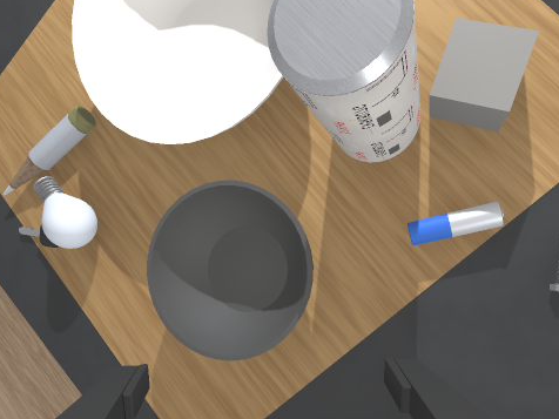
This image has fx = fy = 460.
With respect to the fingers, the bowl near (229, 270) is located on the left.
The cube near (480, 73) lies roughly 196 millimetres from the fingertips.
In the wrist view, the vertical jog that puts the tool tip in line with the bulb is 18 millimetres up.
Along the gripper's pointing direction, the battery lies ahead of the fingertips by 140 millimetres.
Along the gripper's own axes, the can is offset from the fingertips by 30 millimetres to the right, 90 millimetres up and 53 millimetres forward.
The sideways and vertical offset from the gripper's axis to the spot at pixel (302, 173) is 25 millimetres to the right and 49 millimetres up.
